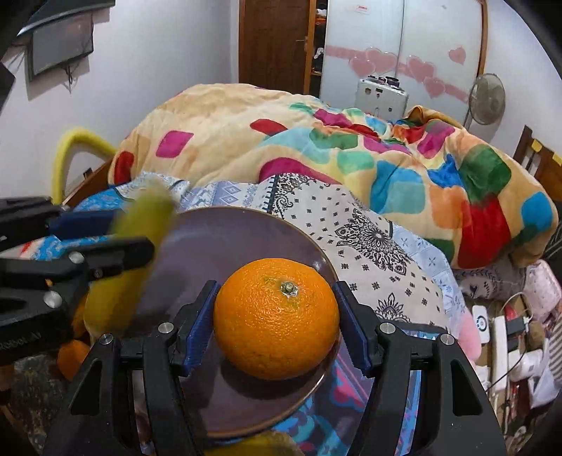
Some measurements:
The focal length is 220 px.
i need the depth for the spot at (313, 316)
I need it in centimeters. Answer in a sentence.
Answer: The distance between the lens and the spot at (313, 316) is 8.2 cm.
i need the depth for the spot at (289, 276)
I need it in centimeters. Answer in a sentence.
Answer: The distance between the lens and the spot at (289, 276) is 9.6 cm.
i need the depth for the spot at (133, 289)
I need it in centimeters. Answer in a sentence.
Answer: The distance between the lens and the spot at (133, 289) is 10.9 cm.
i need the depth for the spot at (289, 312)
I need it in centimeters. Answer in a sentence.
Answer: The distance between the lens and the spot at (289, 312) is 8.1 cm.
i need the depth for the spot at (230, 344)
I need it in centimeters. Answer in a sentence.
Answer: The distance between the lens and the spot at (230, 344) is 7.9 cm.
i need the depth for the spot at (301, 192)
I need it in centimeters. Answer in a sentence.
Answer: The distance between the lens and the spot at (301, 192) is 29.9 cm.
